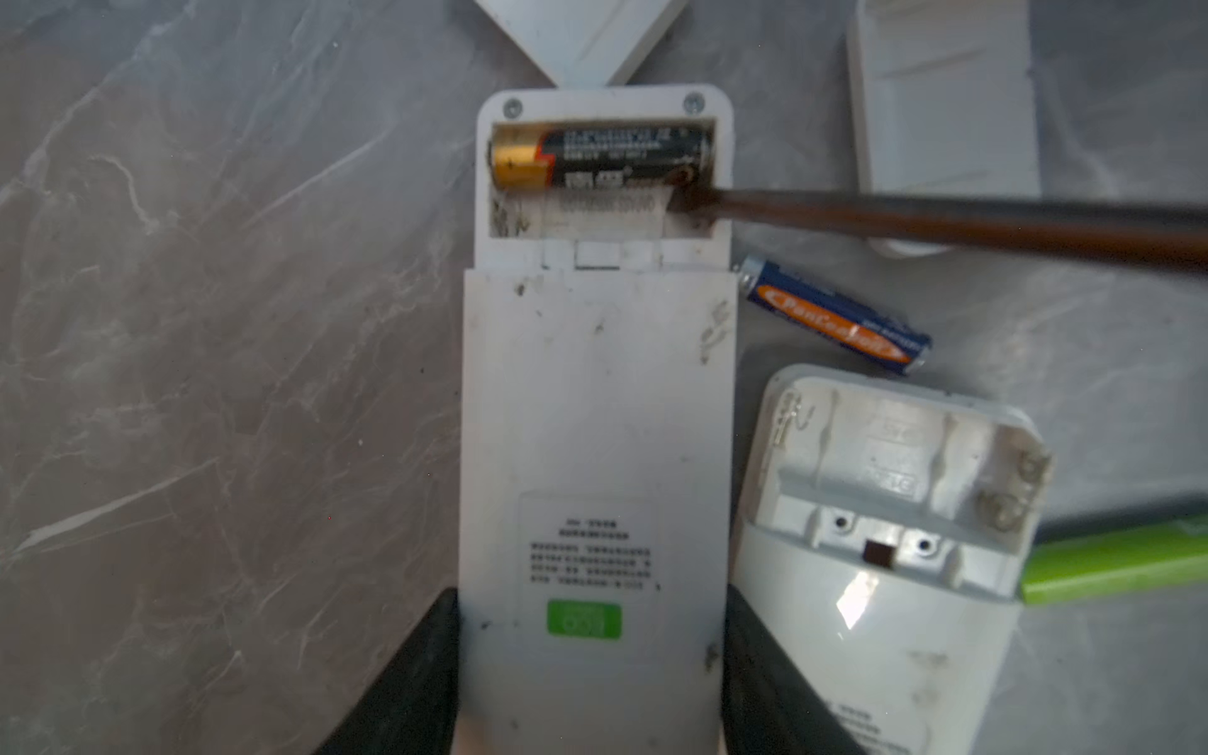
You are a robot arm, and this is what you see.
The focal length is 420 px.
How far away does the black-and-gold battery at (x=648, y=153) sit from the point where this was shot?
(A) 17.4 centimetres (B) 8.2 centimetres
(B) 8.2 centimetres
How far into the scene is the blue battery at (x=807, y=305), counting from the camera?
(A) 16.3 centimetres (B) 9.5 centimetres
(B) 9.5 centimetres
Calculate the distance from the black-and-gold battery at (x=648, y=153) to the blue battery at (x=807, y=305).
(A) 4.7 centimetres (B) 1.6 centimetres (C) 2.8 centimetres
(A) 4.7 centimetres
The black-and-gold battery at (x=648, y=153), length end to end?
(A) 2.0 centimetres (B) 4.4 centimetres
(B) 4.4 centimetres
